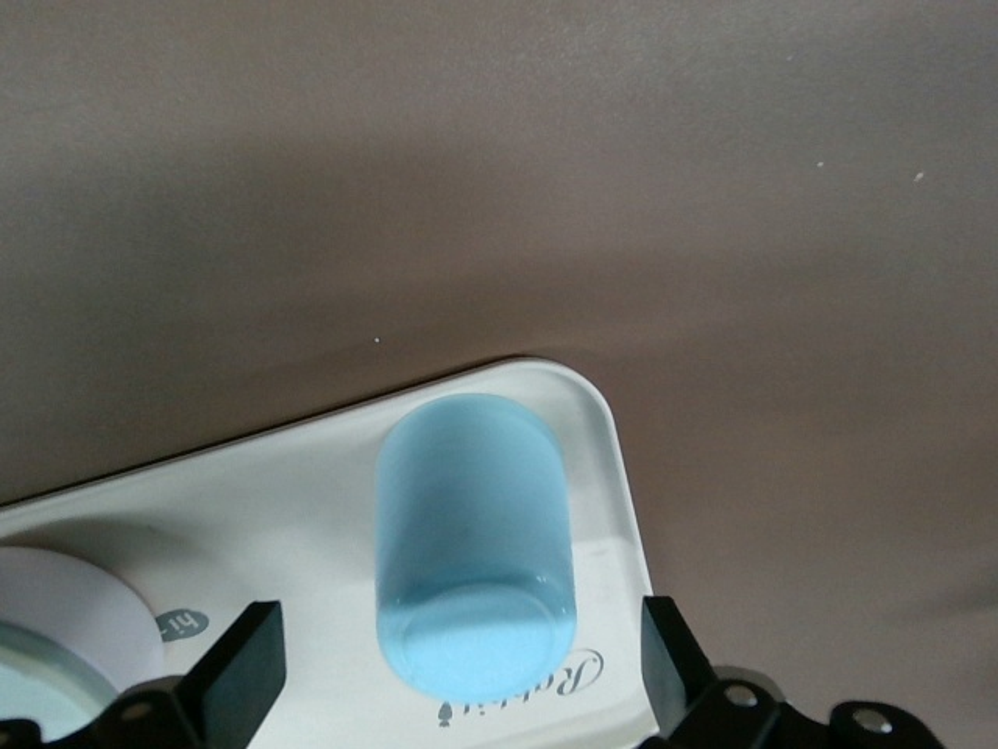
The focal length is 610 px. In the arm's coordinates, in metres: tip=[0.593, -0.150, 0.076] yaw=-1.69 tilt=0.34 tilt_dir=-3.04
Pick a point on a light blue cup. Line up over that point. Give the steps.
Light blue cup: pixel (476, 589)
Going straight down, the gripper lands at: (466, 609)
Offset right in the picture ~ 0.003 m
Offset up in the picture ~ 0.009 m
Picture right, in the arm's axes = (cos(yaw), sin(yaw)) = (cos(-1.69), sin(-1.69)) = (-0.119, -0.993)
Picture up, in the arm's axes = (-sin(yaw), cos(yaw)) = (0.993, -0.119)
Move = offset right * picture right + offset up * picture up = 0.003 * (-0.119, -0.993) + 0.009 * (0.993, -0.119) = (0.009, -0.004) m
Target = tip + move = (0.593, -0.150) + (0.009, -0.004) = (0.602, -0.154) m
Length of the move = sqrt(0.009**2 + (-0.004)**2) = 0.010 m
Lined up to begin with (within 0.02 m)? 0.010 < 0.02, so yes
